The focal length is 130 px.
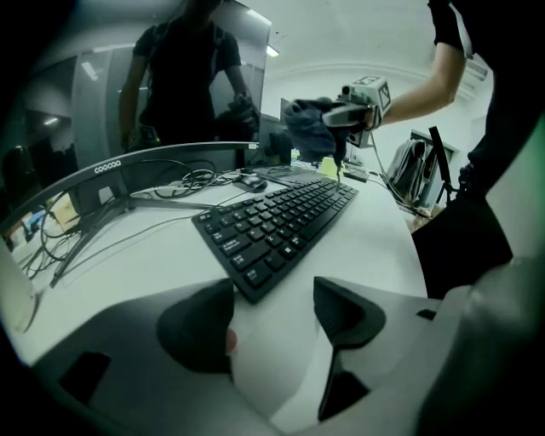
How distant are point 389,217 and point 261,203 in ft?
1.05

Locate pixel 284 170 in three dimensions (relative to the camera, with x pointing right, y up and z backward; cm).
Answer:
(4.9, 20.5, -54.8)

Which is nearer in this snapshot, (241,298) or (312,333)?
(312,333)

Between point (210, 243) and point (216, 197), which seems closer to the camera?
point (210, 243)

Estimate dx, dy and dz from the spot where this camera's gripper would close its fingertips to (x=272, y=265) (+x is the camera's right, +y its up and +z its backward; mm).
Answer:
(-9, 9, -3)

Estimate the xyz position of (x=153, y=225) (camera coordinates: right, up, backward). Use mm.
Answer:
(-199, -14, -167)

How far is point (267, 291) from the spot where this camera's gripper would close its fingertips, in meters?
0.02

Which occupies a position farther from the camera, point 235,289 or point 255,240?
point 255,240

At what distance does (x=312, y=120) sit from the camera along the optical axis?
0.18m

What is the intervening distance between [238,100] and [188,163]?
0.25 m

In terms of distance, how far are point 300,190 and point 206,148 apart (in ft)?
0.70

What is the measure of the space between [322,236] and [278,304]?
105 mm

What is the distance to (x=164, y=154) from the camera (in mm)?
167

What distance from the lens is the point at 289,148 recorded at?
0.68m

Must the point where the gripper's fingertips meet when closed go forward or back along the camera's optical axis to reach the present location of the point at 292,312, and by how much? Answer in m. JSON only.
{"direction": "back", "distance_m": 0.020}

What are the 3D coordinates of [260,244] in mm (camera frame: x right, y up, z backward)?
(-14, -29, -131)

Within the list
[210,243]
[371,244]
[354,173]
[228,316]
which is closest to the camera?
[228,316]

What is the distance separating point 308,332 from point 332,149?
25.6 cm

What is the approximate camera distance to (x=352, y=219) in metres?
0.23

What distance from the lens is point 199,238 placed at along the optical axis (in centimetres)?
15.6

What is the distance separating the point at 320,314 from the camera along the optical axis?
73 mm

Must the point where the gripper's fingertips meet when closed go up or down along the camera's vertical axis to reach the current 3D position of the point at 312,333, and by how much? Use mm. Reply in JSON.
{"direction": "down", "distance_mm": 35}

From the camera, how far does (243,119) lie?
0.25 metres

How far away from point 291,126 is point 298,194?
12.8cm

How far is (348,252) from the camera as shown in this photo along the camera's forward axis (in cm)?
15.4

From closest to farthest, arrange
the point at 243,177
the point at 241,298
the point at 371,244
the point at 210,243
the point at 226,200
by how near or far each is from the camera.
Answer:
1. the point at 241,298
2. the point at 210,243
3. the point at 371,244
4. the point at 226,200
5. the point at 243,177

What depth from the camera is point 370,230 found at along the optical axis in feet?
0.67
